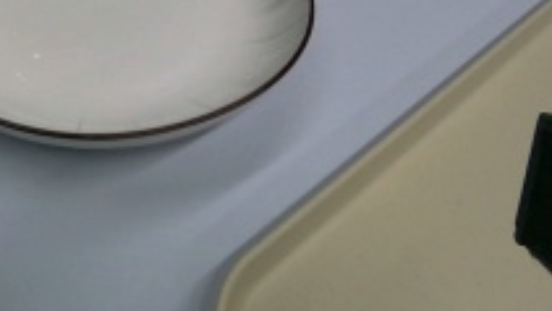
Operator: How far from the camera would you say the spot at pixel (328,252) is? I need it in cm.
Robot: 21 centimeters
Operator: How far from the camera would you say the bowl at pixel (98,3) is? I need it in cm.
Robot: 27 centimeters
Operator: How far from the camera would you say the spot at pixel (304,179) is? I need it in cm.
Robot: 23 centimeters
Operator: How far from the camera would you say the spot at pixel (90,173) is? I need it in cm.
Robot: 21 centimeters
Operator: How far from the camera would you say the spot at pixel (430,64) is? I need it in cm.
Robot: 30 centimeters
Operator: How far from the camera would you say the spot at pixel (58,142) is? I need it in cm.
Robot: 19 centimeters
